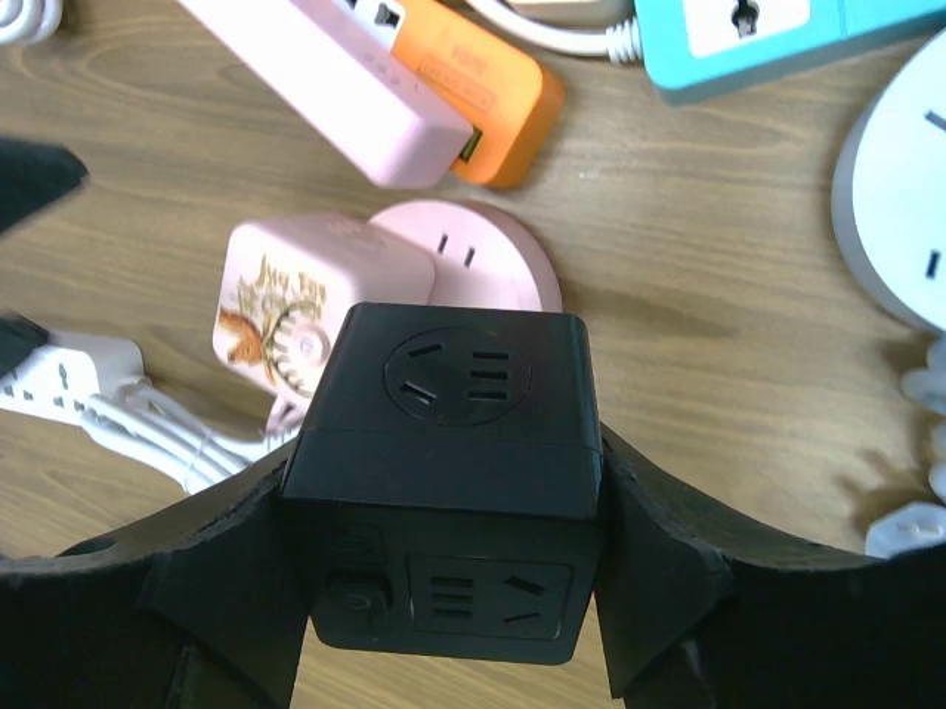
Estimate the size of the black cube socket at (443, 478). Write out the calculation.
Actual span ≈ 7.7 cm
Endpoints: (434, 654), (453, 308)
Span in the image = sqrt((453 - 434)^2 + (654 - 308)^2) = 347 px
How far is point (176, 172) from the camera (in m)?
0.315
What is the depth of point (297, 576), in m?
0.116
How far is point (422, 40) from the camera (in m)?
0.214
